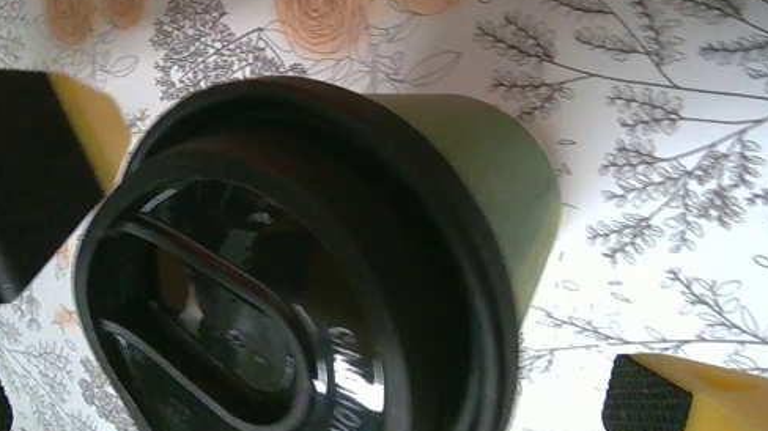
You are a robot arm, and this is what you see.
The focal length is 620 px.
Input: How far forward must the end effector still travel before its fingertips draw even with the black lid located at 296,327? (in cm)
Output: approx. 0.6 cm
